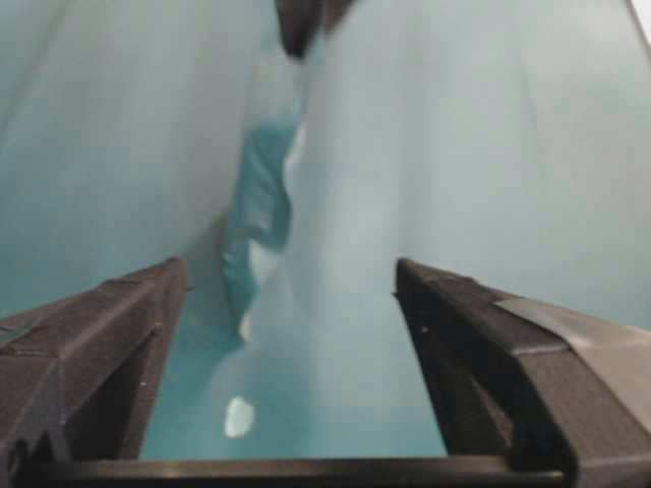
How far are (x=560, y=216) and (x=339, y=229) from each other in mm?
142

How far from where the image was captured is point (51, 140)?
33.7 centimetres

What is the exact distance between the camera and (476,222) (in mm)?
368

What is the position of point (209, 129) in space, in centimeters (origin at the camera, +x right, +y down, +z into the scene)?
(-5.9, -6.2, 36.5)

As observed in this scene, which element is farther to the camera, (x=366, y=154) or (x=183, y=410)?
(x=366, y=154)

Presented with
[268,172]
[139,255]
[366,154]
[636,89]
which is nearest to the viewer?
[268,172]

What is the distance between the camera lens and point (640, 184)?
422 millimetres

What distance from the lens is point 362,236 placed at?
343 mm

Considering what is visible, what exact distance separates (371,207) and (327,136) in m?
0.06

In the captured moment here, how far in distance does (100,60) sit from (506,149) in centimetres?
25.6

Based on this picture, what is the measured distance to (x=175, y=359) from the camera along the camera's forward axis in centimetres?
27.9

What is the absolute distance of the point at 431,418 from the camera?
29.0cm

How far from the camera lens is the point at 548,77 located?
1.558 ft

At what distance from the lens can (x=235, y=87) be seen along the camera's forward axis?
1.287ft

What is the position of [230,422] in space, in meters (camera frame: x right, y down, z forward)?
(-0.034, 0.075, 0.267)

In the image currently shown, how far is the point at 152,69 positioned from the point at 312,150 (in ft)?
0.36

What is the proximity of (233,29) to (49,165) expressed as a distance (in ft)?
0.54

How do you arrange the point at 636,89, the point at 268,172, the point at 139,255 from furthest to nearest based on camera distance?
1. the point at 636,89
2. the point at 139,255
3. the point at 268,172

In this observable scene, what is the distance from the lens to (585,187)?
0.41 meters

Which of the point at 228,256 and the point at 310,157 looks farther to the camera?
the point at 310,157

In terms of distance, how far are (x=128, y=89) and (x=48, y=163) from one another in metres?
0.07

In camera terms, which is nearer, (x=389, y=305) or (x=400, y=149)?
(x=389, y=305)

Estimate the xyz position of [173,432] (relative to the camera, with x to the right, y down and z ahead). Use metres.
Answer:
(-0.056, 0.077, 0.260)
